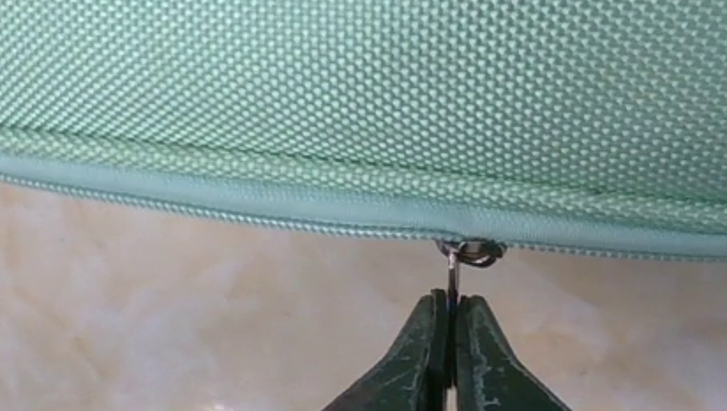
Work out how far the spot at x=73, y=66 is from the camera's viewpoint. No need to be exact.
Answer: Approximately 13 centimeters
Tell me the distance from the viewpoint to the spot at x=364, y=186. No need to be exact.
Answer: Approximately 12 centimeters
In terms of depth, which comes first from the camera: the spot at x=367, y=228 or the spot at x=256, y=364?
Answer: The spot at x=367, y=228
